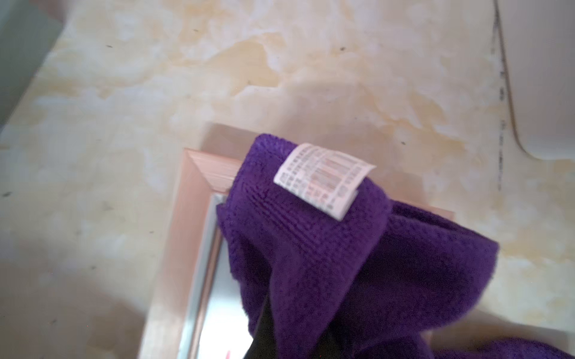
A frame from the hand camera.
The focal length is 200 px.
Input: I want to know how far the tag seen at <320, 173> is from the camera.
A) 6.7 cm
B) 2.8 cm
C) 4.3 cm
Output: A)
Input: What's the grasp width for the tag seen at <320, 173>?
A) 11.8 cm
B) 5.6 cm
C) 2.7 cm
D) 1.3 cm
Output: C)
